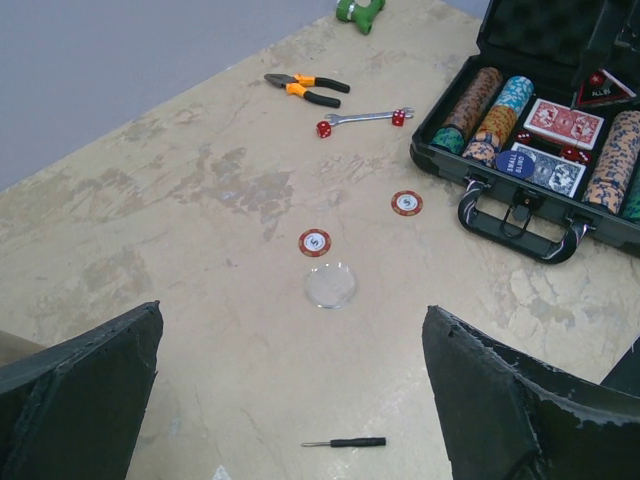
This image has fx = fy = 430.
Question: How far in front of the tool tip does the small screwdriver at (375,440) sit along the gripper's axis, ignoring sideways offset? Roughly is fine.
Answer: Around 2 inches forward.

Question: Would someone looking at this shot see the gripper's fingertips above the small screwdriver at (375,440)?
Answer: Yes.

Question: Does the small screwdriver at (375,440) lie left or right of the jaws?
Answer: The answer is right.

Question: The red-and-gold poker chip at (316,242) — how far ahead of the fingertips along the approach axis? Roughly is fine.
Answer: Close to 11 inches.

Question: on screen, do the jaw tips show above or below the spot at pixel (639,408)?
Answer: The jaw tips appear above the spot at pixel (639,408) in the frame.

